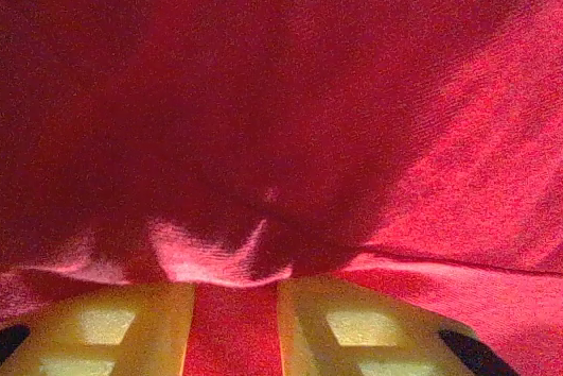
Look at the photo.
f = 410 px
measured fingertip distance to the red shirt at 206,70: 5 centimeters.
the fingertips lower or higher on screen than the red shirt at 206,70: Lower.
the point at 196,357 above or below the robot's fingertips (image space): Below.
